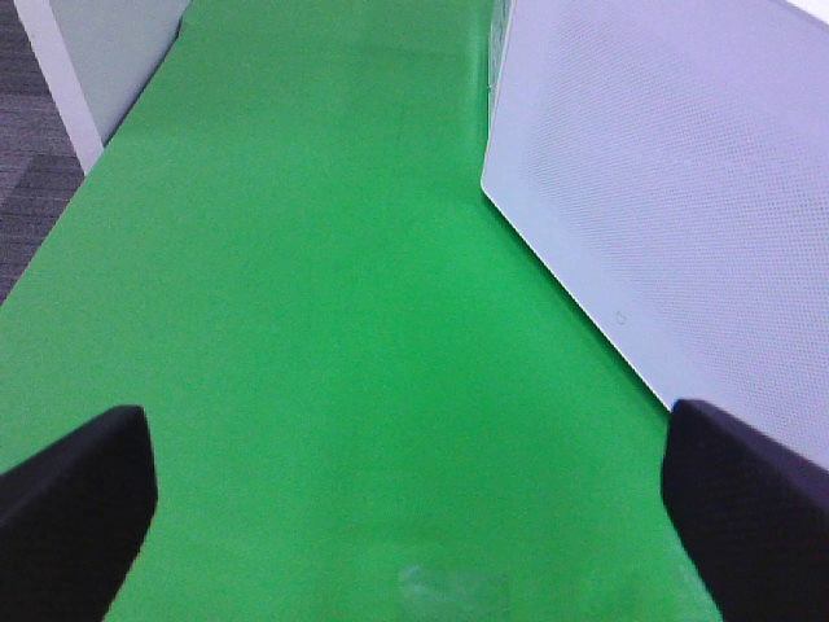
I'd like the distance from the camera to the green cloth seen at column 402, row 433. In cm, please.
40.8
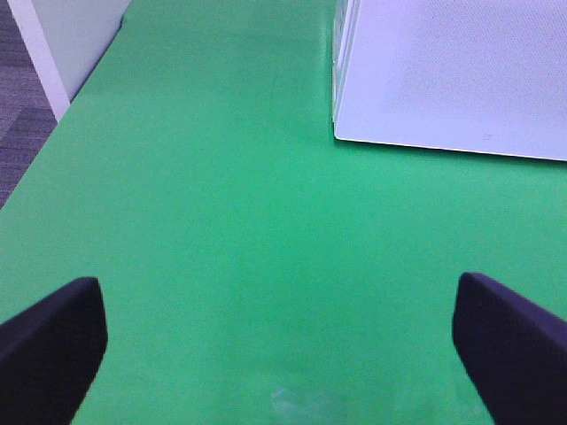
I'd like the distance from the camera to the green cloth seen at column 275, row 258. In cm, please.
43.9
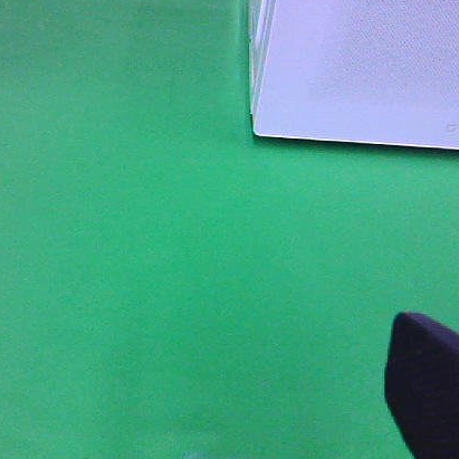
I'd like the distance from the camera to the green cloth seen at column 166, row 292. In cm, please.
43.6
